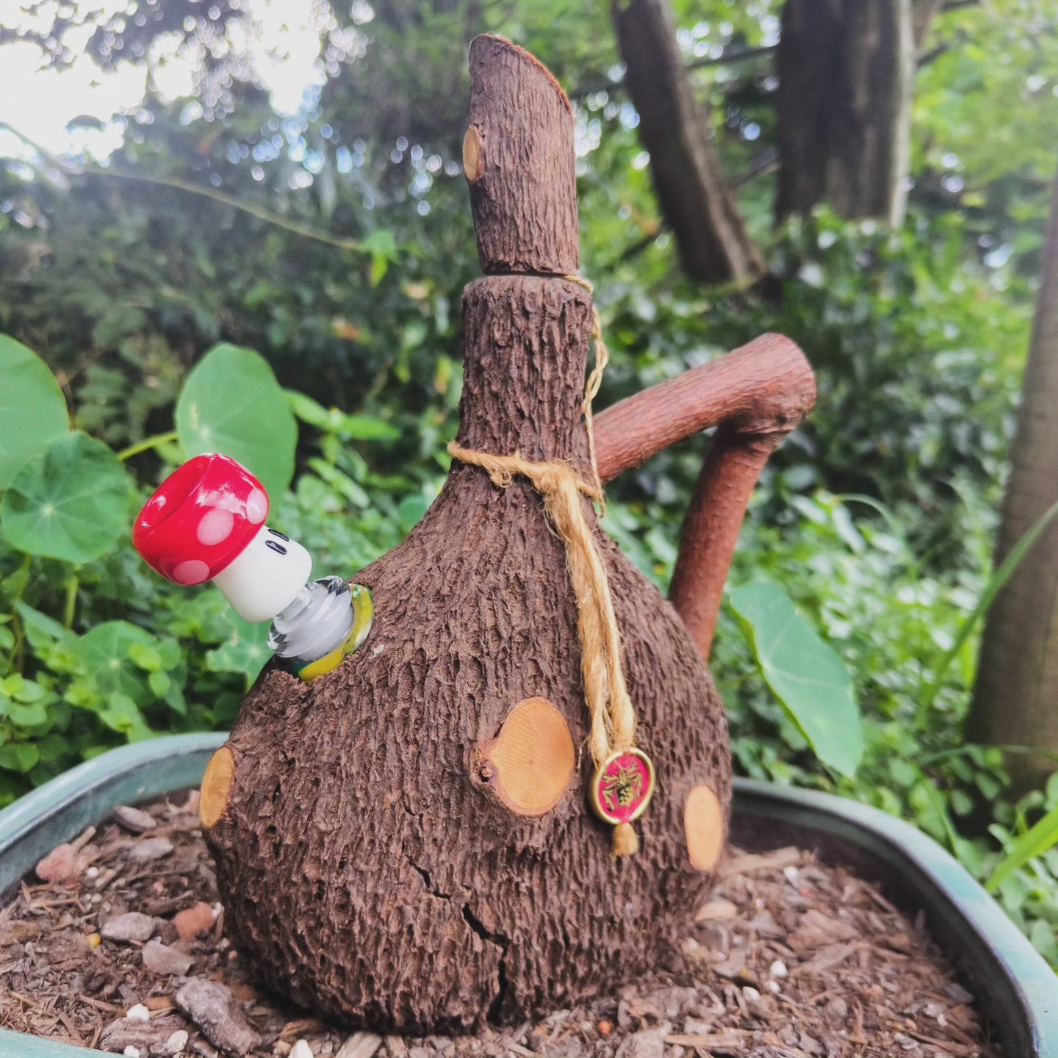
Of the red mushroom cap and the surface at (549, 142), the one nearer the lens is the red mushroom cap.
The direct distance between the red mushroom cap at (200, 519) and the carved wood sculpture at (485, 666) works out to 8 centimeters.
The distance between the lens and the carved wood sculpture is 27 centimeters.
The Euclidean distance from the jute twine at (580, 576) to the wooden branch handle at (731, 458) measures 8 centimeters.
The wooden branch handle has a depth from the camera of 34 centimeters.
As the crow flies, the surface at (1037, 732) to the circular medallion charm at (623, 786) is 22 centimeters.
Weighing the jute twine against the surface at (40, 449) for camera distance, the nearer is the jute twine.
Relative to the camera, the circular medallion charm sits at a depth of 28 centimeters.
